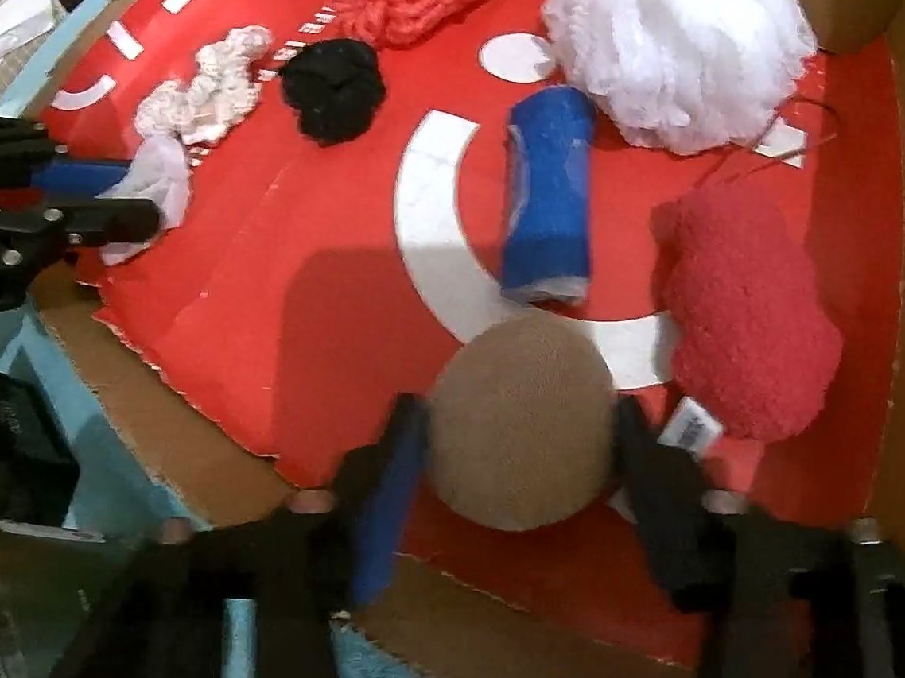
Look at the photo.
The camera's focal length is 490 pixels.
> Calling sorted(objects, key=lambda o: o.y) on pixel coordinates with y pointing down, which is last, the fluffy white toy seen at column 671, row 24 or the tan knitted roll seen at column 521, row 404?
the tan knitted roll
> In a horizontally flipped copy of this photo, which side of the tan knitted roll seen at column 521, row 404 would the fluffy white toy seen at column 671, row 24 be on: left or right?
left
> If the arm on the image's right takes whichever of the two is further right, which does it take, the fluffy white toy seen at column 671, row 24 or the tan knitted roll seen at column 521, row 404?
the fluffy white toy
